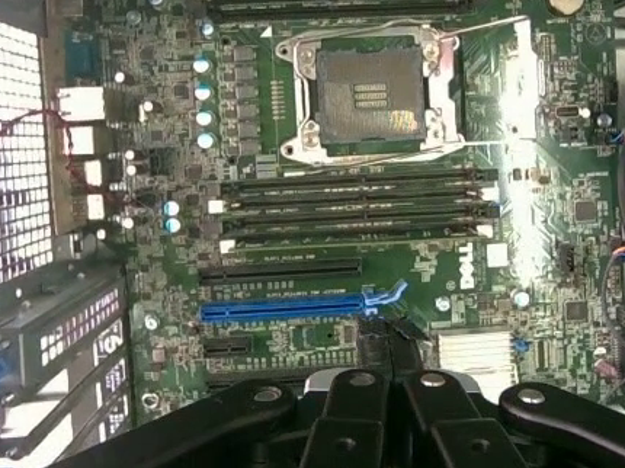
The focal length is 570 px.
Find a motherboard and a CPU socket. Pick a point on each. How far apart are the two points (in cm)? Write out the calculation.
Motherboard: pixel (335, 132), depth ≈ 32.0 cm
CPU socket: pixel (372, 102), depth ≈ 32.0 cm
Difference across the image ≈ 2.7 cm
Depth difference = 32.0 − 32.0 = 0.0 cm
Distance = √(difference across the image² + depth difference²) = √(2.7² + 0.0²) = 2.7 cm
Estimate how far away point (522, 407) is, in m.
0.098
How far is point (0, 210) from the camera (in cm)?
23.8
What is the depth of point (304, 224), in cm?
31.8
